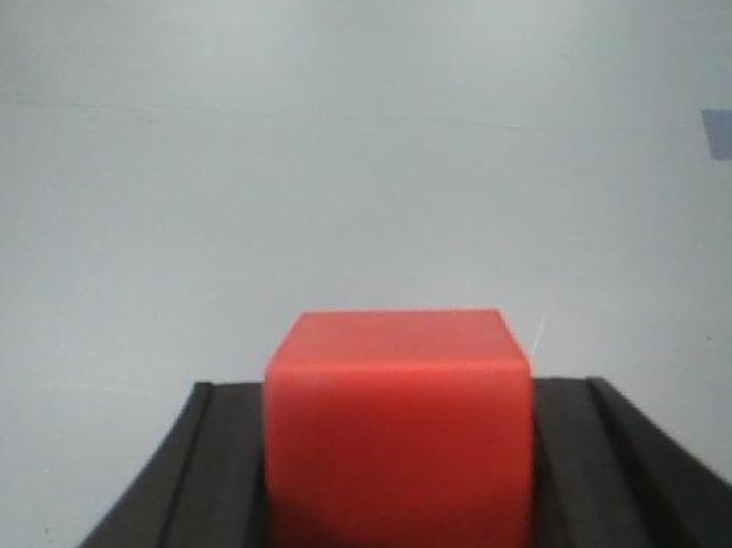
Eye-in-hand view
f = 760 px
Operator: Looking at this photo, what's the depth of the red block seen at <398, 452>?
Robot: It's about 8.9 cm away.
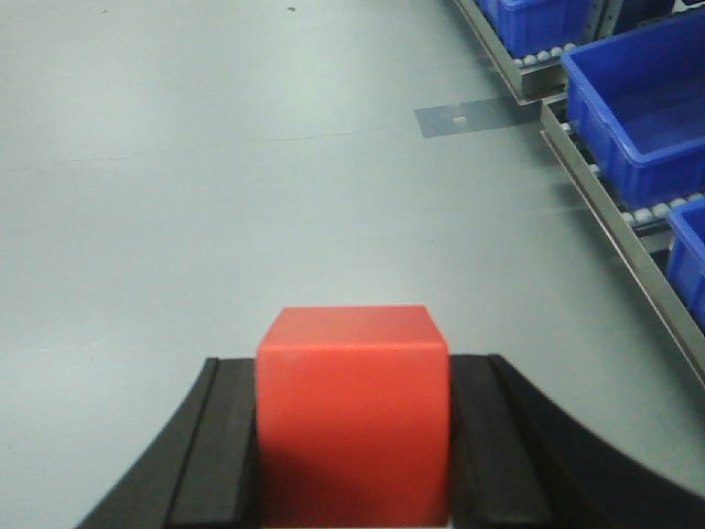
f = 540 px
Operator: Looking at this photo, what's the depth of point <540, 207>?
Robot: It's about 146.1 cm away.
